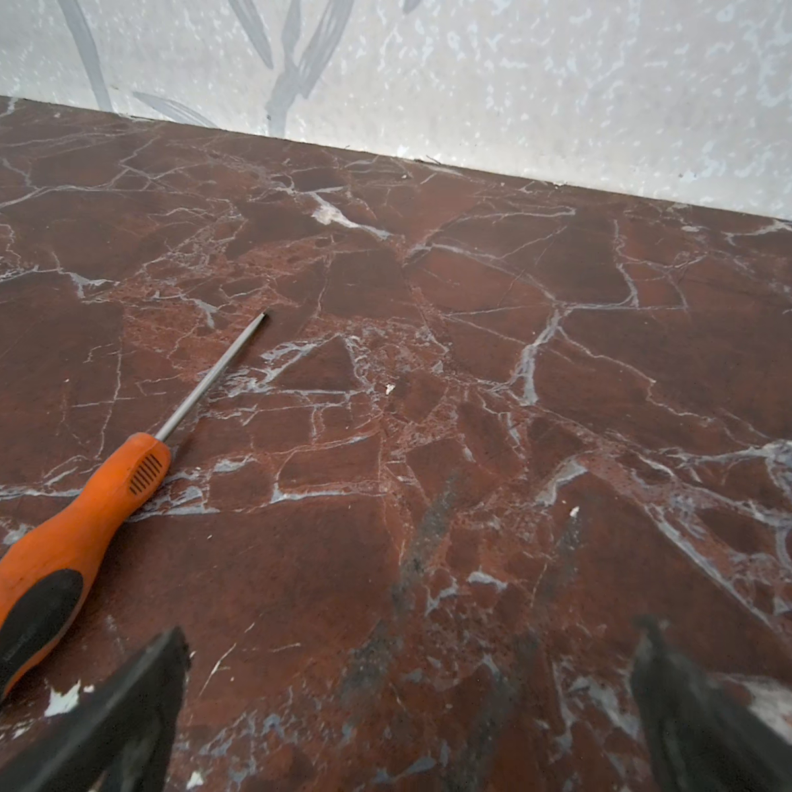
> Looking at the gripper, is the screwdriver off to its left or its right?
Left
> how far in front of the tool tip is the screwdriver, along the approach
3.9 cm
